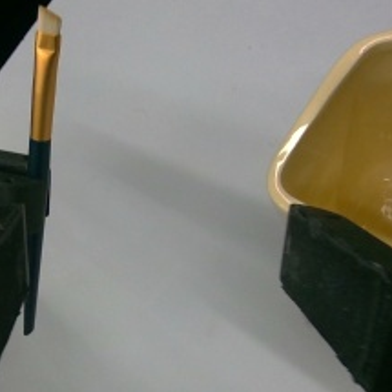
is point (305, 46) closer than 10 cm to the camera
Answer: No.
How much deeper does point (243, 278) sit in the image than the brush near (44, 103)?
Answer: Point (243, 278) is 13.7 cm farther back.
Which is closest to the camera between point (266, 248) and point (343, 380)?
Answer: That would be point (343, 380).
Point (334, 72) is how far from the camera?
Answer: 16.4 cm.
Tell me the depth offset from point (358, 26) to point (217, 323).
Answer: About -5.4 cm.
